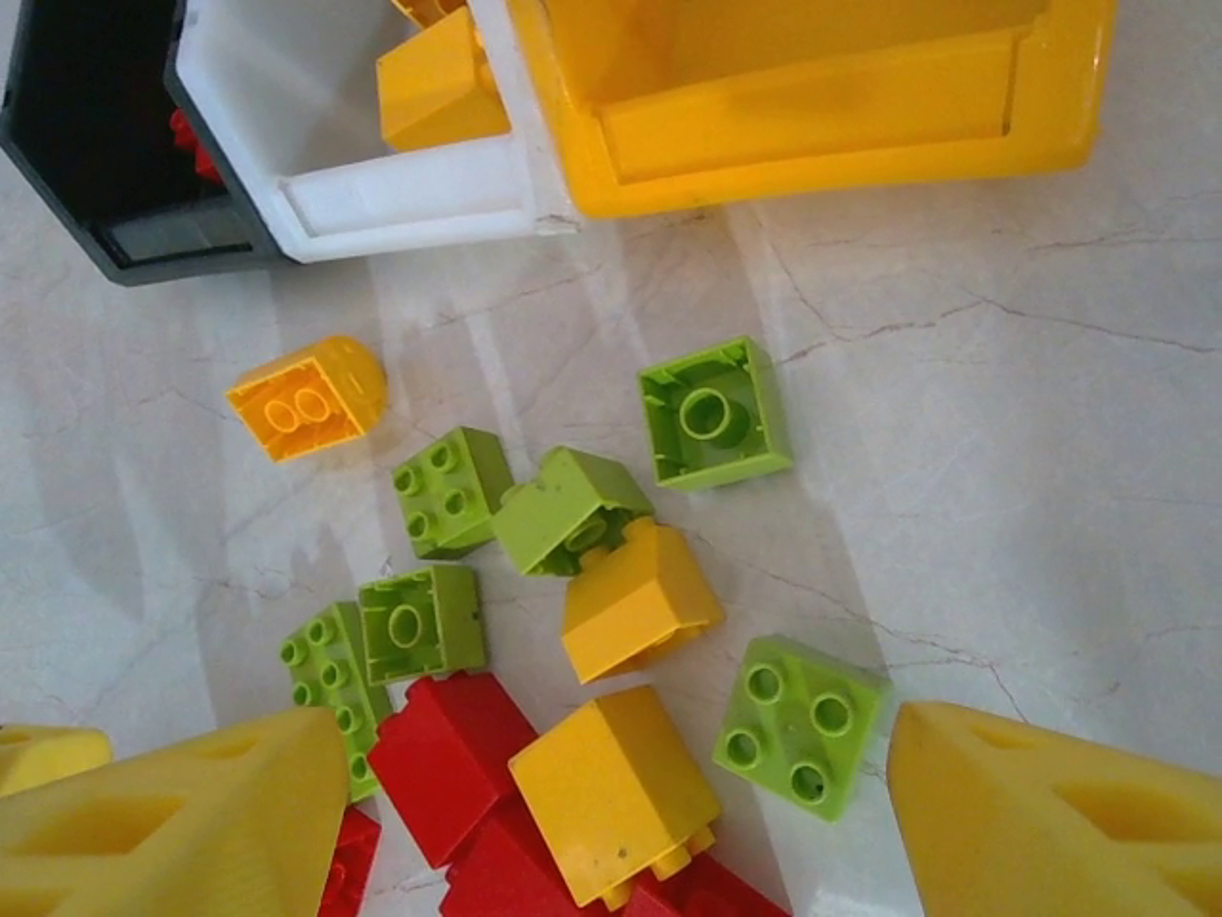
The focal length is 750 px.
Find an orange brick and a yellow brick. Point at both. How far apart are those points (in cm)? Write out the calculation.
Orange brick: pixel (306, 398), depth ≈ 26.1 cm
Yellow brick: pixel (621, 793), depth ≈ 17.7 cm
Offset across the image ≈ 14.7 cm
Depth offset = 26.1 - 17.7 = 8.4 cm
Total distance = √(offset across the image² + depth offset²) = √(14.7² + 8.4²) = 16.9 cm
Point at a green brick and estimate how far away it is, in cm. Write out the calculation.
Position in the image: (802, 717)
Edges: (729, 699), (866, 752)
Span in the image = √((866 - 729)² + (752 - 699)²) = 147 px
Physical span ≈ 3.2 cm
Depth = focal length · physical span / span in the image = 750 · 3.2 / 147 = 16.3 cm
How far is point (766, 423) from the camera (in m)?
0.180
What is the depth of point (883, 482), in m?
0.187
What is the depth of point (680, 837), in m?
0.173
